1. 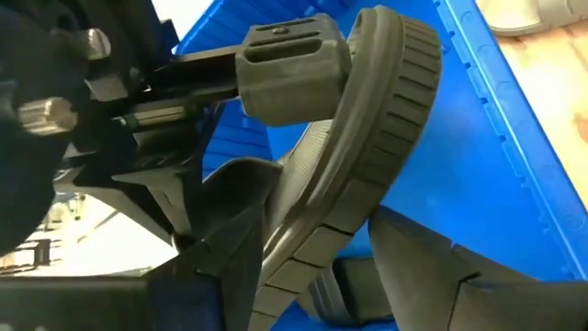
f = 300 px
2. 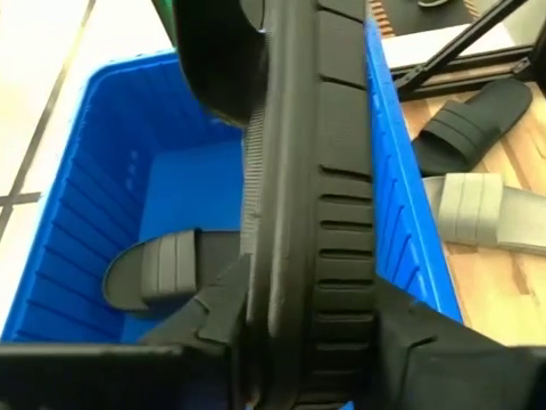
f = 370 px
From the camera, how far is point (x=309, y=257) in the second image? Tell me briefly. 7.2 centimetres or so.
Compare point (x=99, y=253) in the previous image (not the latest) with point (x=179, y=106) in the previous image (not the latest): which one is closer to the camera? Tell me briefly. Point (x=179, y=106) in the previous image (not the latest), I think.
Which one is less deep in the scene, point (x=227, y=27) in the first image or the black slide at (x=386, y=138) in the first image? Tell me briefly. The nearer one is the black slide at (x=386, y=138) in the first image.
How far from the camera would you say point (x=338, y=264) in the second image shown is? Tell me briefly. Point (x=338, y=264) in the second image shown sits about 7.3 centimetres away.
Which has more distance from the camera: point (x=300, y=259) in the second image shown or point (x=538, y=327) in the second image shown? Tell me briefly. Point (x=538, y=327) in the second image shown is the more distant one.
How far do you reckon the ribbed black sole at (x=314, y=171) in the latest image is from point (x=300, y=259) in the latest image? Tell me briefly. roughly 1.8 centimetres
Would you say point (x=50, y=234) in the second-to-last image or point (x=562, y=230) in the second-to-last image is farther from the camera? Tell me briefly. I think point (x=50, y=234) in the second-to-last image.
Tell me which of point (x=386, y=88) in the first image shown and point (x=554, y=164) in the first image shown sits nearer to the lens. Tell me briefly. Point (x=386, y=88) in the first image shown sits closer.
